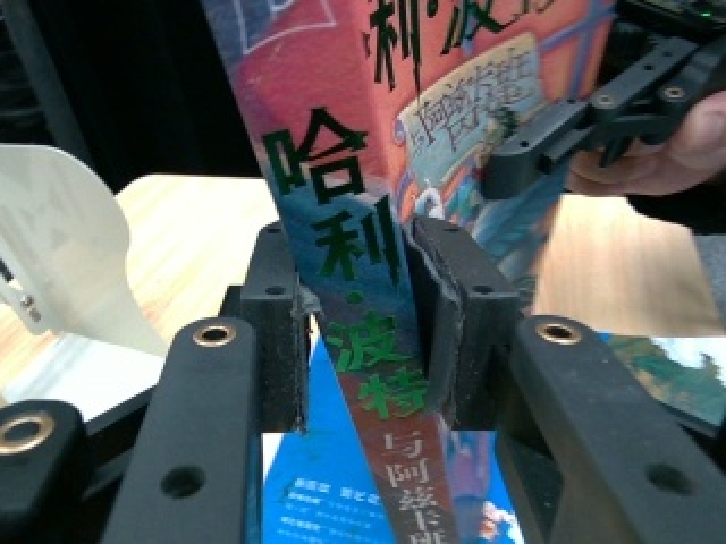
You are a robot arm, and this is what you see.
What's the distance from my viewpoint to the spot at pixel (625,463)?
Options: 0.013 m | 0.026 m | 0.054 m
0.054 m
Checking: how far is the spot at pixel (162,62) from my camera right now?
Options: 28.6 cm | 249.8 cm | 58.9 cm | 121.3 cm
121.3 cm
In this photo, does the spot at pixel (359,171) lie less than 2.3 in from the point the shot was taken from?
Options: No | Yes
No
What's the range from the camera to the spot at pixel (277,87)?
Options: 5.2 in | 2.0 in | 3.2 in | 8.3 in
3.2 in
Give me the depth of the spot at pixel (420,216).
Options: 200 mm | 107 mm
107 mm
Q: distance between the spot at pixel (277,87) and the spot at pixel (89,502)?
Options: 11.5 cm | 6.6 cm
6.6 cm
